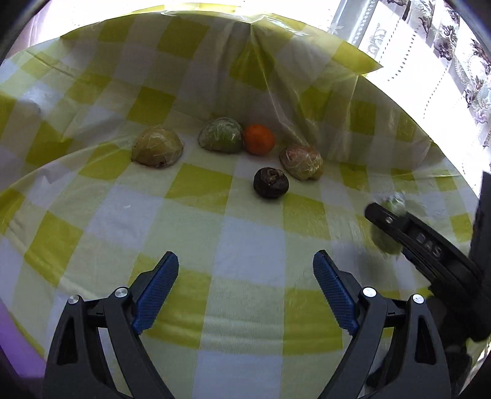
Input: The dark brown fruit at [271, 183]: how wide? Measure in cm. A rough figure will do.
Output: 4 centimetres
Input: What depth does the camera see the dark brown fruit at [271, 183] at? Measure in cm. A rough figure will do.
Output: 19 centimetres
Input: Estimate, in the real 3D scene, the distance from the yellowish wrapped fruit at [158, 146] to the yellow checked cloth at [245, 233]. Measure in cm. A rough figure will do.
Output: 12 centimetres
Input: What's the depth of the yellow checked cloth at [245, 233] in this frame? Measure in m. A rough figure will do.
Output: 0.16 metres
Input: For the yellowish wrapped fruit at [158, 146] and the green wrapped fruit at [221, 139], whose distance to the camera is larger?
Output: The green wrapped fruit
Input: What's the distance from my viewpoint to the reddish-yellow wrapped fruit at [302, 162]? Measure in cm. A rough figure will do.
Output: 23 centimetres
